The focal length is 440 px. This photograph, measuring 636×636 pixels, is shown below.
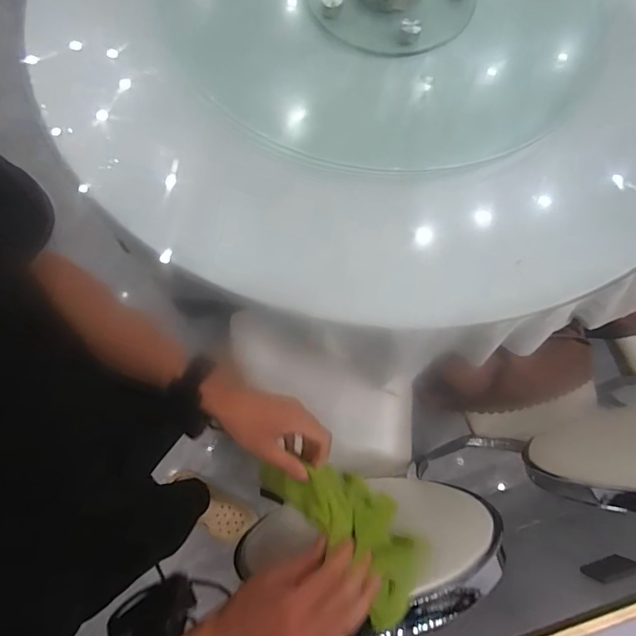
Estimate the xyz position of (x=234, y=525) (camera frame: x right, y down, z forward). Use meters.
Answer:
(-0.238, 0.595, 1.290)

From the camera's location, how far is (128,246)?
0.839 metres

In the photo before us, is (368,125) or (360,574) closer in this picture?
(360,574)

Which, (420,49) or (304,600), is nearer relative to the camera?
(304,600)

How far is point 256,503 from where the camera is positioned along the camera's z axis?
1.339 metres

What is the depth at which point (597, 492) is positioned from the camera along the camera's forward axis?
618mm

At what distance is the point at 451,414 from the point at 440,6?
88.8cm

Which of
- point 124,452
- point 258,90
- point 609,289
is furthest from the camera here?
point 258,90

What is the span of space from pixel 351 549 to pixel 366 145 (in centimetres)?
110.3

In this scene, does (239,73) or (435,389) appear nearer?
(435,389)

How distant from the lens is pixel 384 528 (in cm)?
46.6

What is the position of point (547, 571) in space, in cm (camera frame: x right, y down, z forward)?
(51.5, 56.8, 100.3)

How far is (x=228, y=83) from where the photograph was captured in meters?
1.208

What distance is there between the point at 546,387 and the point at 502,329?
306 millimetres

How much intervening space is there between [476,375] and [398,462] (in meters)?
0.271

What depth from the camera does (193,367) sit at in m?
0.470

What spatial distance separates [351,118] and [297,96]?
0.155m

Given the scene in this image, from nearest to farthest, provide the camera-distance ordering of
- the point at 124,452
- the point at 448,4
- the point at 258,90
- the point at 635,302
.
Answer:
the point at 124,452, the point at 448,4, the point at 635,302, the point at 258,90

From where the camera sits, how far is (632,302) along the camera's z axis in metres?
1.014

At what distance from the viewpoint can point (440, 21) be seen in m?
0.879

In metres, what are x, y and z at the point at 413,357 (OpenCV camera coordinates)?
(0.192, 0.080, 0.889)

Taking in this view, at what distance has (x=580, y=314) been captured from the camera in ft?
3.174

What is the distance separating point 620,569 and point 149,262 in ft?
3.556
